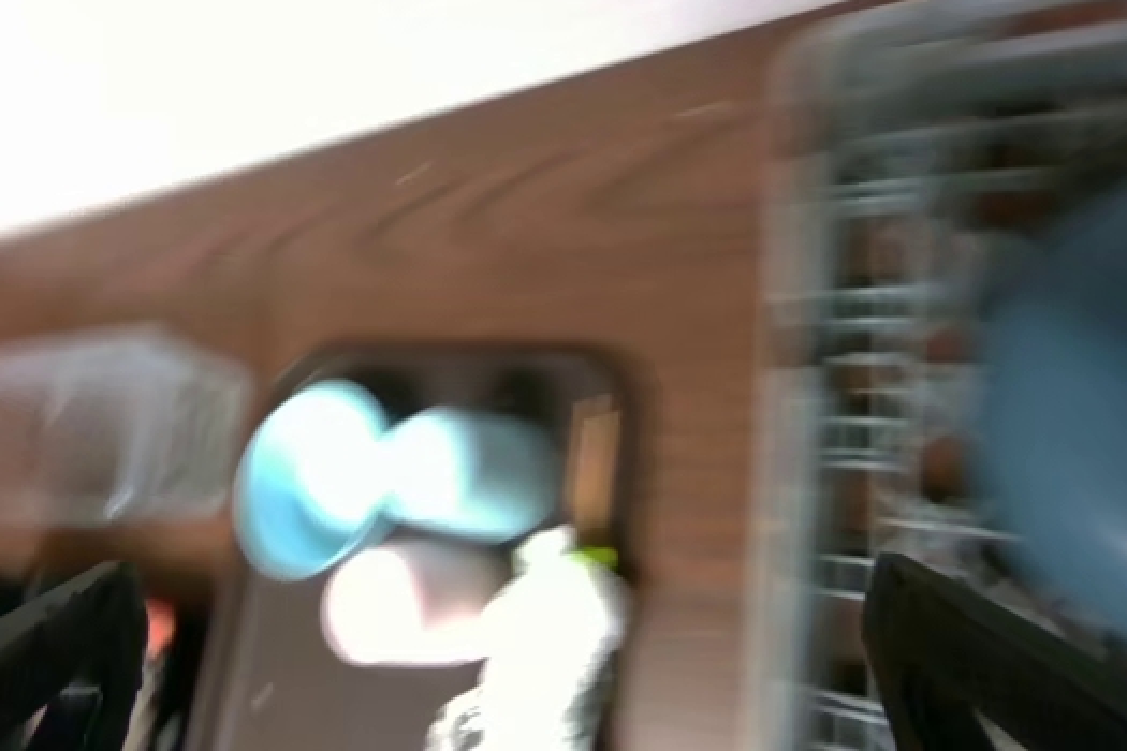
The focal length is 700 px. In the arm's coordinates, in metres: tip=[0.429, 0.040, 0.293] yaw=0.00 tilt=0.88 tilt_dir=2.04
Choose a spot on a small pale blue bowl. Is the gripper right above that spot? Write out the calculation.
Small pale blue bowl: at (308, 490)
Where the gripper would land: (789, 604)
Error right in the picture: about -0.310 m
Error up in the picture: about 0.072 m
Picture right, in the arm's axes = (cos(yaw), sin(yaw)) = (cos(0.00), sin(0.00)) = (1.000, 0.000)
Picture up, in the arm's axes = (-sin(yaw), cos(yaw)) = (0.000, 1.000)
Move = error right * picture right + error up * picture up = -0.310 * (1.000, 0.000) + 0.072 * (0.000, 1.000) = (-0.310, 0.072) m
Goal = tip + move = (0.429, 0.040) + (-0.310, 0.072) = (0.119, 0.112) m
Distance to move = sqrt((-0.310)^2 + 0.072^2) = 0.318 m
Lined up (within 0.02 m)? 0.318 >= 0.02, so no
